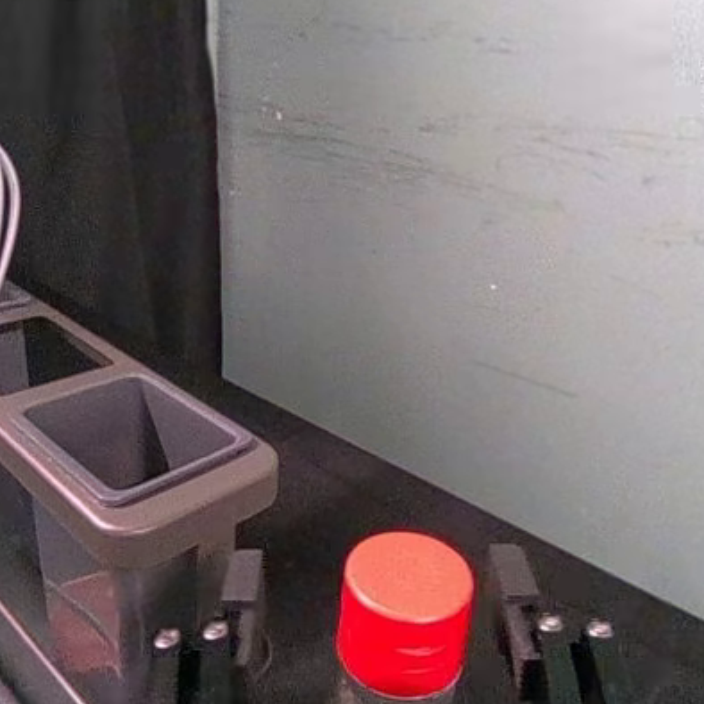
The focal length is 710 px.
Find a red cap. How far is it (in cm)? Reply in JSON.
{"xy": [404, 611], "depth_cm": 14.6}
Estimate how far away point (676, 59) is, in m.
0.581
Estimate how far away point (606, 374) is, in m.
0.690
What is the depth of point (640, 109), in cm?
60.8
